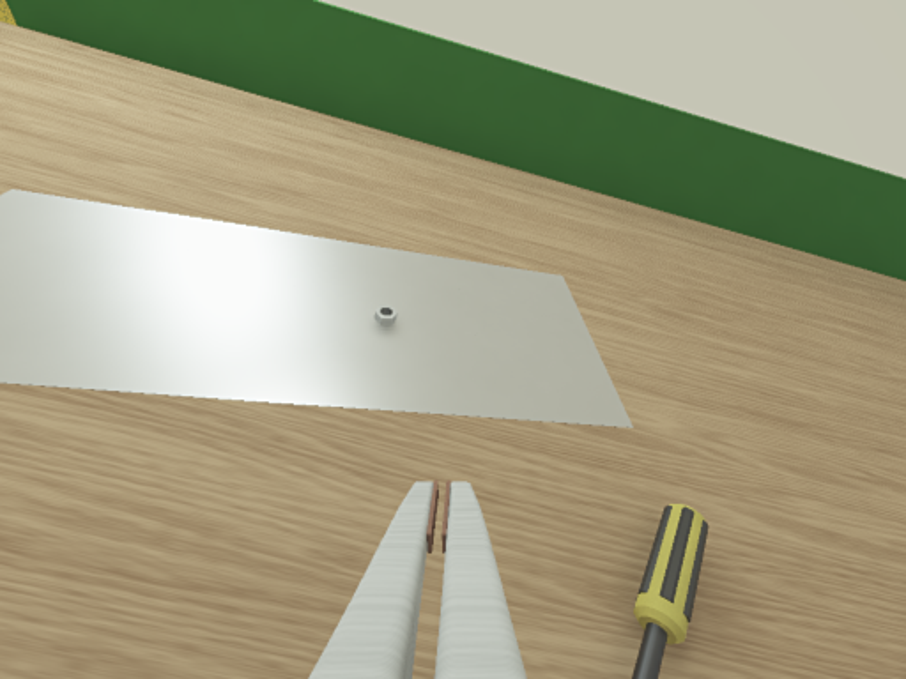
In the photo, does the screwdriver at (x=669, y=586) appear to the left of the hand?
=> Nope
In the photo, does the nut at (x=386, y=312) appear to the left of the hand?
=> Yep
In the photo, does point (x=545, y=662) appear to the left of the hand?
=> Nope
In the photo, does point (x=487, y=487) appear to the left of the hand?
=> Nope
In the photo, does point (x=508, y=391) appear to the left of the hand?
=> Nope
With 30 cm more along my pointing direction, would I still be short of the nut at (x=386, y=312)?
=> Nope
